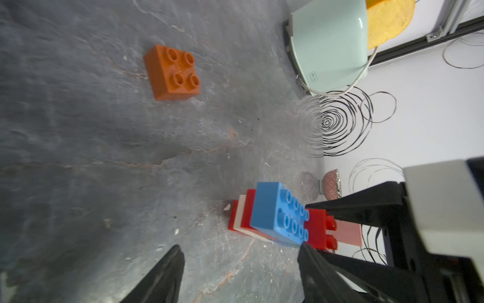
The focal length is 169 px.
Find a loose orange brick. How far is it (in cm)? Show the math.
Location: (171, 73)
Edge pixels: (149, 77), (194, 66)
Size in pixels = sqrt((194 - 149)**2 + (77 - 66)**2) = 46 px
Actual size ~ 3.6 cm
Distance from the camera = focal length * actual size / size in pixels = 169 * 3.6 / 46 = 13.2 cm
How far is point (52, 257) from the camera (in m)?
0.081
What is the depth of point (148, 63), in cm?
12.7
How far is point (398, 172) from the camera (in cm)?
61.7
